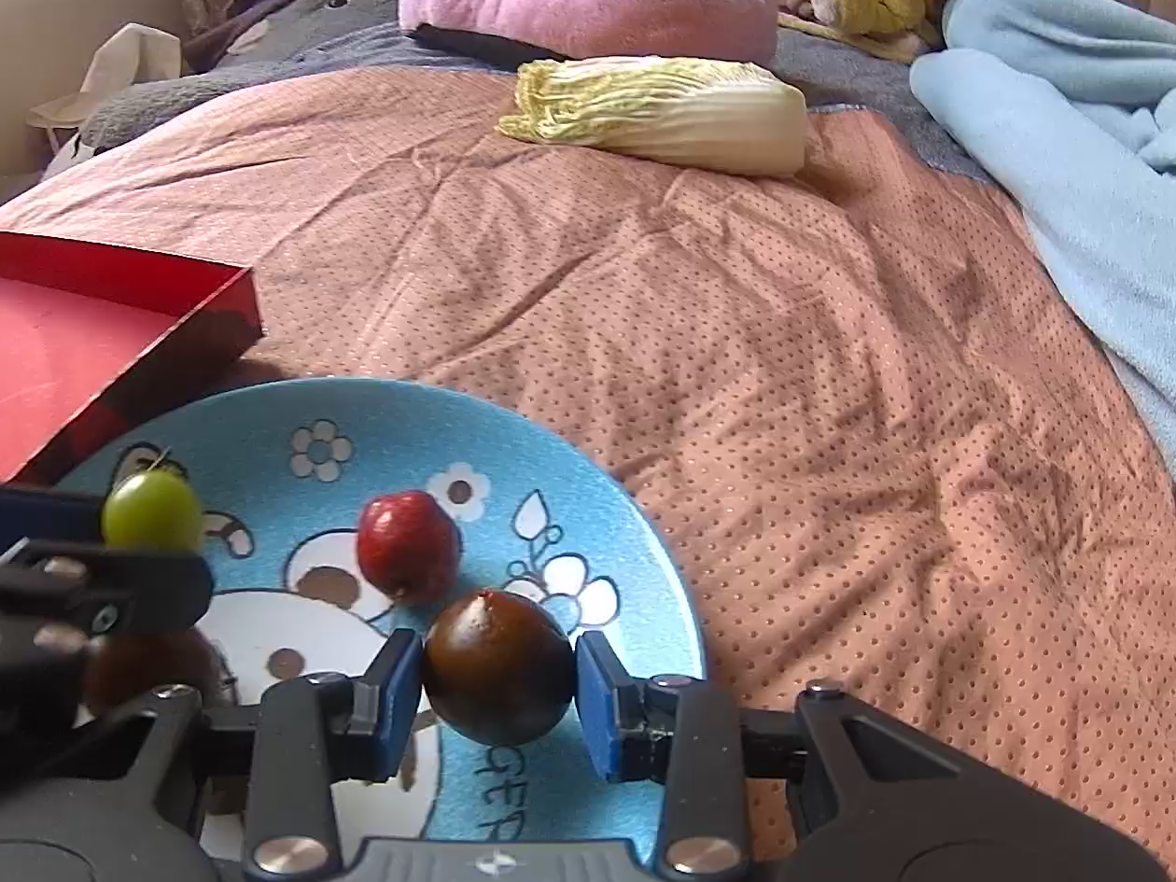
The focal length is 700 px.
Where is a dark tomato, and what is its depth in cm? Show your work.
Pixel: (498, 667)
Edges: (499, 590), (499, 747)
Size in pixels = 747 - 590 = 157 px
Real size: about 3.3 cm
Depth = focal length * real size / size in pixels = 700 * 3.3 / 157 = 14.7 cm
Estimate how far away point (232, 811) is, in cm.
14.4
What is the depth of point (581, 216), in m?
0.36
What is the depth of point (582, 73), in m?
0.41
